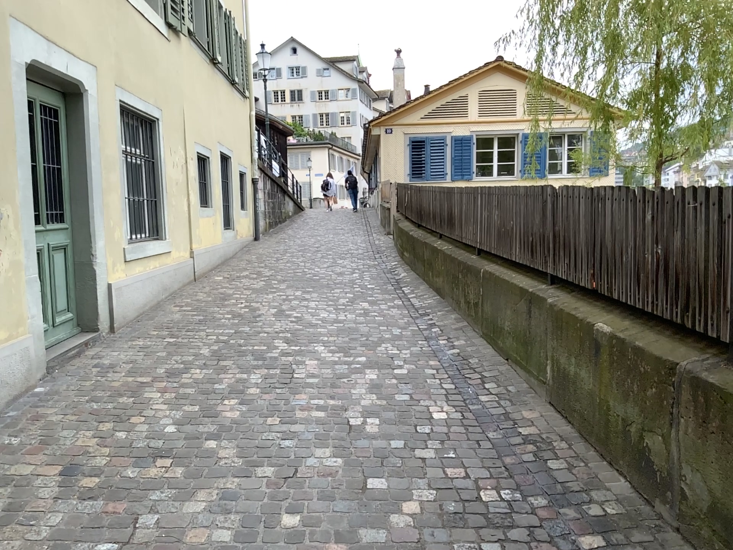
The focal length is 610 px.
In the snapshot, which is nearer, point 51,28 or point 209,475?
point 209,475

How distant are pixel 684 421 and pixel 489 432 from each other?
1237 mm

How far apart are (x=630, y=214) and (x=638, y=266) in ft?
0.84

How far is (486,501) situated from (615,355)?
0.93 meters

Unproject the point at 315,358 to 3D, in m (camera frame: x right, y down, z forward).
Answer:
(-0.36, 0.66, 4.84)

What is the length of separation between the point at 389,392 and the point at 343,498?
141cm

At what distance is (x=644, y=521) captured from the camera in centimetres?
253

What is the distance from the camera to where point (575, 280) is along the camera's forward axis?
143 inches

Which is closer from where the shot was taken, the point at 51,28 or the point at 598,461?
the point at 598,461

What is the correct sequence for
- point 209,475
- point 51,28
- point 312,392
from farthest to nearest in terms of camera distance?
point 51,28 > point 312,392 > point 209,475

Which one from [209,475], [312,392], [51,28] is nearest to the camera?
[209,475]

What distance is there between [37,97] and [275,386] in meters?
2.80

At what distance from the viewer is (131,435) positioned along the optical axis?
332cm

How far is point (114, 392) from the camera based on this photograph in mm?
3955

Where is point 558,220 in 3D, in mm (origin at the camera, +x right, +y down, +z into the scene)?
(1234, -341, 3799)

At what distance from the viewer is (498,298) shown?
4.90 meters

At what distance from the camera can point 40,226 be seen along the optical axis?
447 cm

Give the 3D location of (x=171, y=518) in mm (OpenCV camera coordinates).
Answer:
(-787, 1014, 2543)

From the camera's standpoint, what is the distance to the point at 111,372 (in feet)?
14.3

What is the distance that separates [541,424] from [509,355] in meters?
1.10

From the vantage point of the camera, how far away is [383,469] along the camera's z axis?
3006 mm

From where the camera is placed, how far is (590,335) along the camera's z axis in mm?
3191
